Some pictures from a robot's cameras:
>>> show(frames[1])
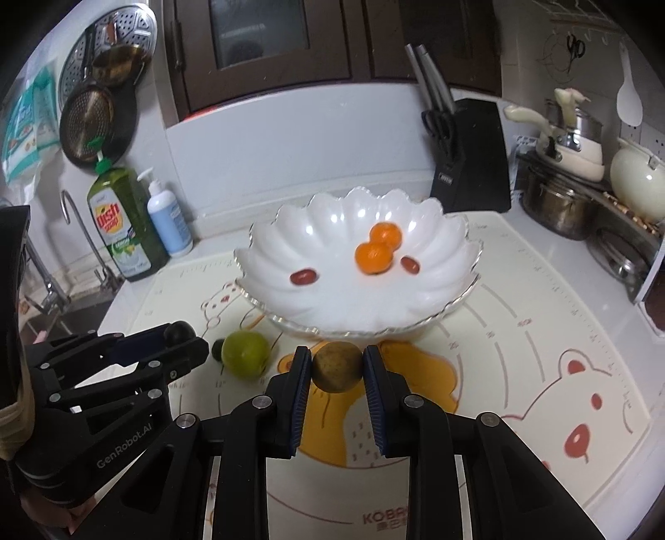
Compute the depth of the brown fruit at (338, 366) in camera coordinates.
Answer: The depth is 0.111 meters.
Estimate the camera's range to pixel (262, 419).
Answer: It's roughly 0.070 meters from the lens.
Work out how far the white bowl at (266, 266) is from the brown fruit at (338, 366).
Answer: Best guess: 0.237 meters.
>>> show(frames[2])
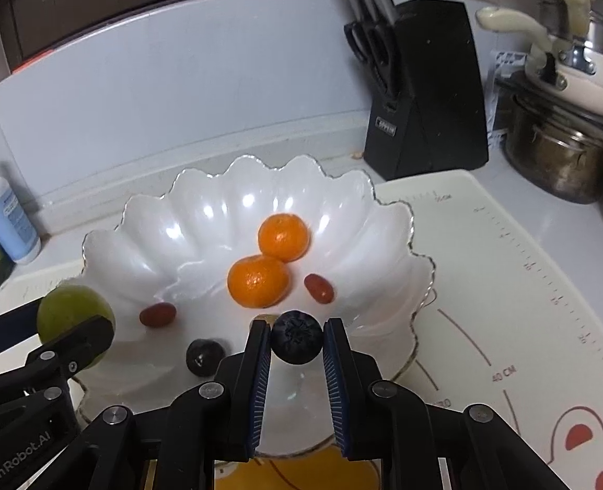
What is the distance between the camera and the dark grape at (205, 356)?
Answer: 0.205 meters, roughly.
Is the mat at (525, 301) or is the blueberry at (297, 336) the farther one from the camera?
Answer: The mat is further away.
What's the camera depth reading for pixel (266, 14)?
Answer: It's 0.314 meters away.
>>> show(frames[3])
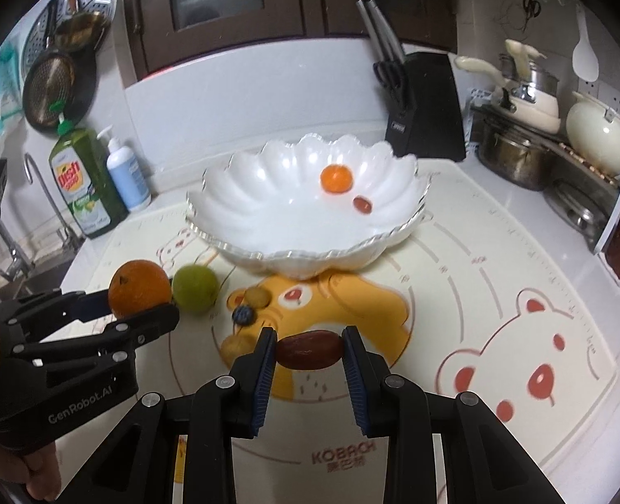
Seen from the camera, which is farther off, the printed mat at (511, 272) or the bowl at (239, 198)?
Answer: The bowl is the farther one.
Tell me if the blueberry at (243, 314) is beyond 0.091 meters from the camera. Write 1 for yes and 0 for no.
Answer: 1
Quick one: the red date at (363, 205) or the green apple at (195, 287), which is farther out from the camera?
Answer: The red date is deeper.
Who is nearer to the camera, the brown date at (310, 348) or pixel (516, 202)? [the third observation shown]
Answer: It looks like the brown date at (310, 348) is nearer.
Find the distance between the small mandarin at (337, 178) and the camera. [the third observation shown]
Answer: I'd say 0.341 meters.
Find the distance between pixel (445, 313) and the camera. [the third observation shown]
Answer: Looks like 0.209 meters.
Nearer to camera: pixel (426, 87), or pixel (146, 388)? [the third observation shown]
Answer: The closer one is pixel (146, 388).
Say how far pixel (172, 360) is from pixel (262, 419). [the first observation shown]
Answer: Just about 0.086 meters.
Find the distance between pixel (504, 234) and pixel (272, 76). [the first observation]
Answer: It comes to 0.538 meters.
